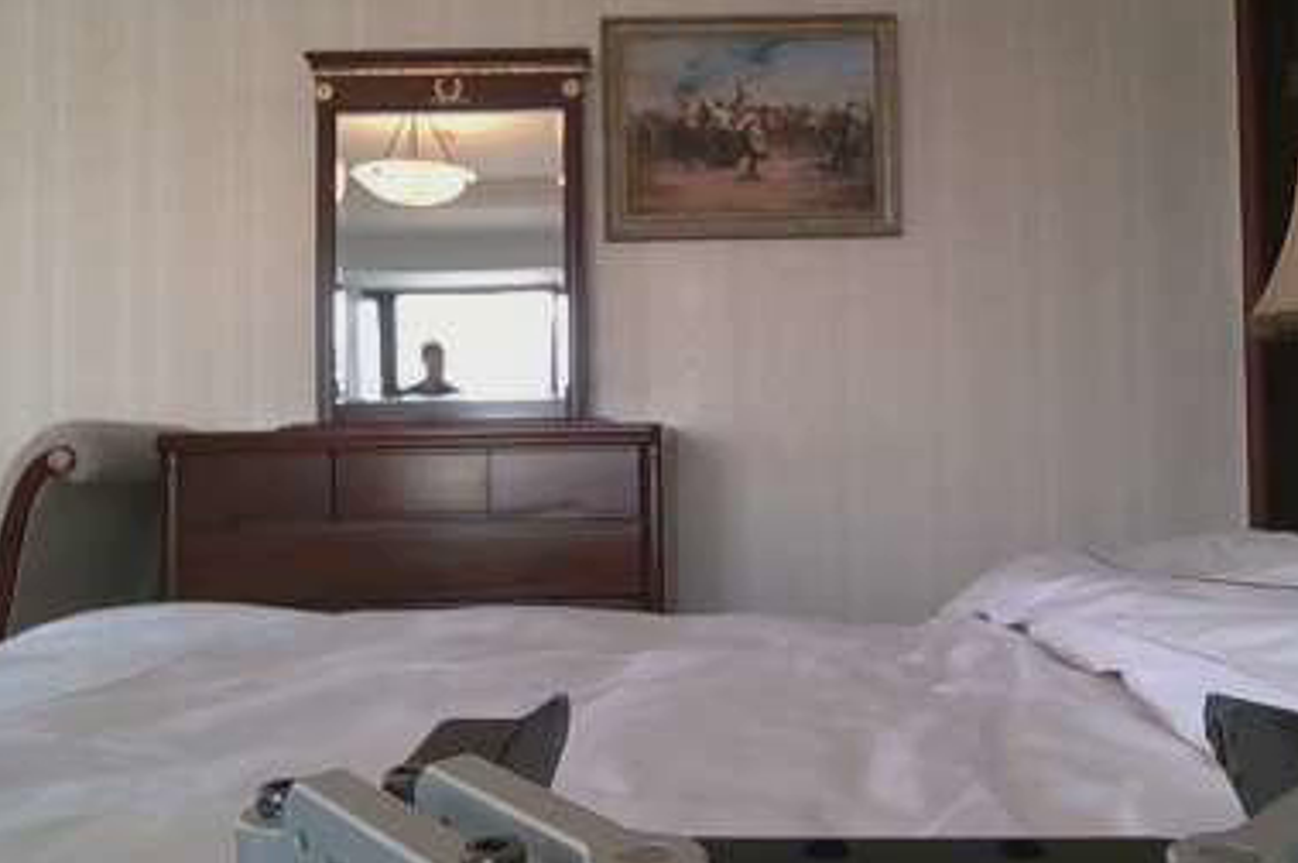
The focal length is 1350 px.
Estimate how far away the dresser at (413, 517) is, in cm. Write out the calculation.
Actual span ≈ 111.6 cm
Opposite edges: (166, 517), (662, 517)
Apparent span = 662 − 166 = 496 px
Distance = focal length × actual span / apparent span = 1350 × 111.6 / 496 = 303.8 cm
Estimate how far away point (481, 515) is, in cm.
305.4
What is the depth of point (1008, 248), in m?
3.60
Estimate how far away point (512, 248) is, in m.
3.50
